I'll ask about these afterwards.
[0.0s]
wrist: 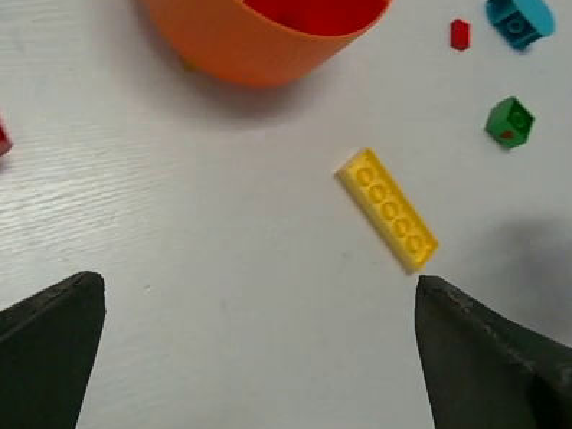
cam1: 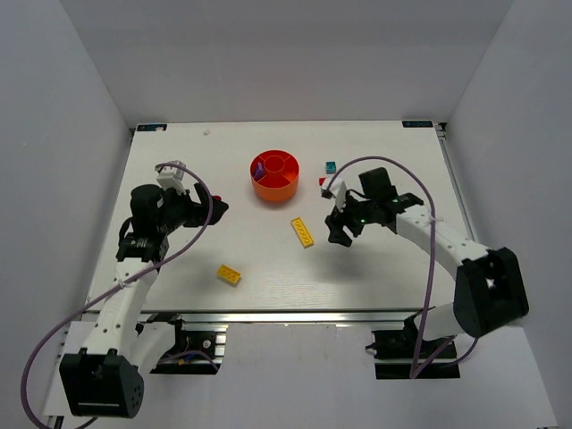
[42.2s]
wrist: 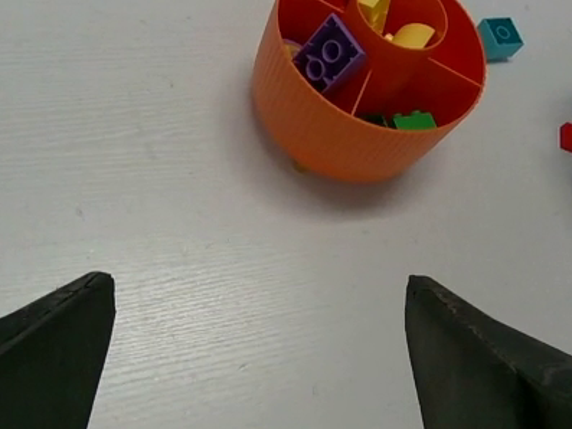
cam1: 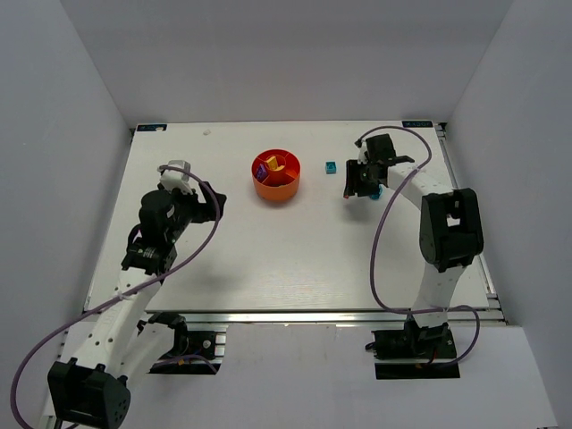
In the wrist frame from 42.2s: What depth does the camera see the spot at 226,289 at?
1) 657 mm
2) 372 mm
2
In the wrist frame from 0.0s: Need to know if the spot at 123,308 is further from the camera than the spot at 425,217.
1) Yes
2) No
2
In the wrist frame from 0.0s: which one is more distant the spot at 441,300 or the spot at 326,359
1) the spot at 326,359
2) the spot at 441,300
1
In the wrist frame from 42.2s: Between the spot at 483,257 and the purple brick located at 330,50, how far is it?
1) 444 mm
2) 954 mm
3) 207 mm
3
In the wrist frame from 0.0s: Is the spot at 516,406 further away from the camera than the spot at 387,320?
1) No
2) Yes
1
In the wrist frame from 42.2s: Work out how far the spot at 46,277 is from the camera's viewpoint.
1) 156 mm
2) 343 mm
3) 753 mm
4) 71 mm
2
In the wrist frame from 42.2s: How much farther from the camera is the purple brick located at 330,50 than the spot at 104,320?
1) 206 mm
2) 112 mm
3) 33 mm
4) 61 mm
1
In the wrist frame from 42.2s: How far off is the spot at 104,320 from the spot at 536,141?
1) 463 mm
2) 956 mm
1
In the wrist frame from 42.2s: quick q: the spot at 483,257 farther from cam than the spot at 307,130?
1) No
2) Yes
2
